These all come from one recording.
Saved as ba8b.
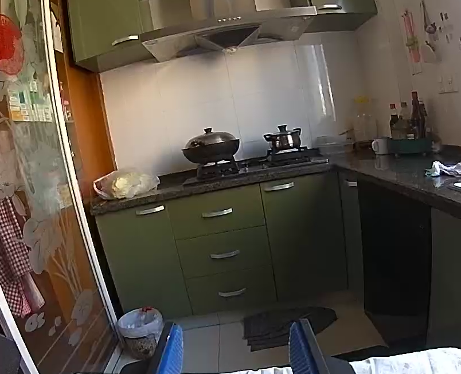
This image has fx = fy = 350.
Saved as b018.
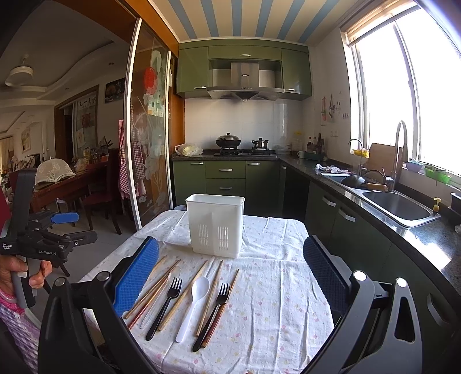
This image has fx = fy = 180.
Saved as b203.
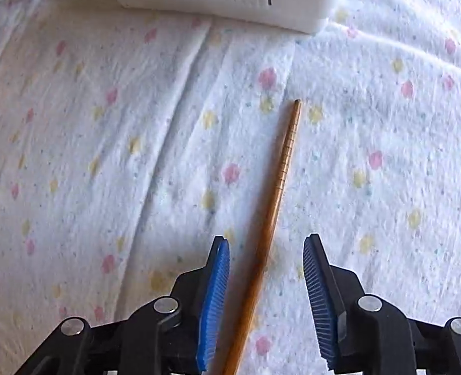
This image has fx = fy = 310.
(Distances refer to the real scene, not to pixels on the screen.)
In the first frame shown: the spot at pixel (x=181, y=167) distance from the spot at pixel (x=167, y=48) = 2.5 feet
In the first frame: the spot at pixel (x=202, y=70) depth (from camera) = 7.2 feet
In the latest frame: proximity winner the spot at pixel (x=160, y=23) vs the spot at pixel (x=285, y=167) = the spot at pixel (x=285, y=167)
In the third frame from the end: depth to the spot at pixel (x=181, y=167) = 7.5 feet
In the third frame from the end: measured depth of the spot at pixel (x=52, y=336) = 3.8 feet
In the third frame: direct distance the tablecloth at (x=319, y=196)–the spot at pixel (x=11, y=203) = 0.6 feet
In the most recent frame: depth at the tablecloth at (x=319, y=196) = 0.5 feet
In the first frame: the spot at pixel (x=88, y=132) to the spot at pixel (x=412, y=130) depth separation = 1.1 feet
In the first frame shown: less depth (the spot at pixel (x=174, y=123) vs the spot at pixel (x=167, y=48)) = the spot at pixel (x=167, y=48)
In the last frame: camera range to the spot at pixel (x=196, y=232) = 0.5 feet
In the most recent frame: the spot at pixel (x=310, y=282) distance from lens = 0.4 feet
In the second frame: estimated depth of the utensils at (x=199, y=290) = 1.1 feet
